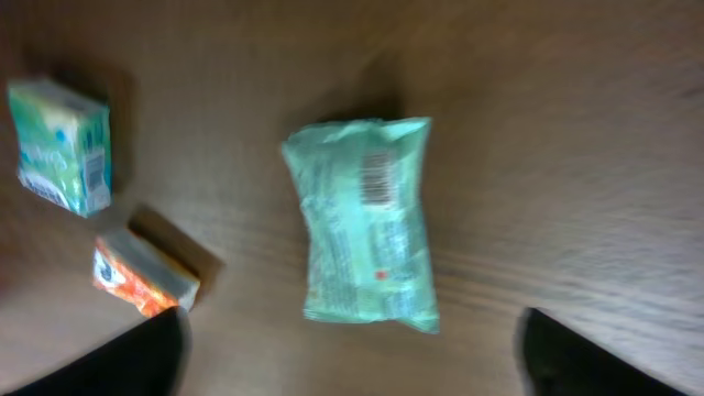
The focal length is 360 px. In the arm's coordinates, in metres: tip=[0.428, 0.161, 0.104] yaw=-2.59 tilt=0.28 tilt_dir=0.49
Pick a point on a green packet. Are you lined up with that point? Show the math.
Green packet: at (353, 160)
Spot straight below the gripper: (395, 212)
Offset right in the image ≈ -0.020 m
Offset up in the image ≈ 0.021 m
Image right, in the arm's axes = (cos(yaw), sin(yaw)) = (cos(-2.59), sin(-2.59)) = (-0.852, -0.524)
Image up, in the arm's axes = (-sin(yaw), cos(yaw)) = (0.524, -0.852)
Move = offset right × image right + offset up × image up = -0.020 × (-0.852, -0.524) + 0.021 × (0.524, -0.852) = (0.028, -0.007) m
Goal = tip + move = (0.428, 0.161) + (0.028, -0.007) = (0.456, 0.154) m
Distance to move = √(0.028² + (-0.007)²) = 0.029 m
Lined up (within 0.02 m)? 0.029 ≥ 0.02, so no
